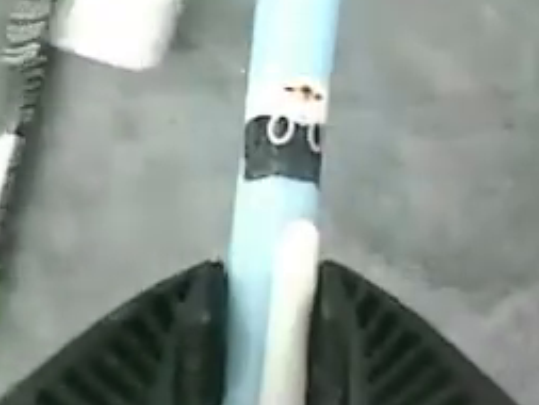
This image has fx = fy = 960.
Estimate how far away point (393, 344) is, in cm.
11.6
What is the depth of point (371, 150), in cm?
22.1
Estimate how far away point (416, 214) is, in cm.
22.4
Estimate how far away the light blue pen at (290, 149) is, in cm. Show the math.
Real size ≈ 1.1 cm
Endpoints: (246, 145), (322, 152)
Size in the image = √((322 − 246)² + (152 − 145)²) = 76 px
Distance from the camera = focal length × real size ÷ size in the image = 960 × 1.1 ÷ 76 = 13.9 cm
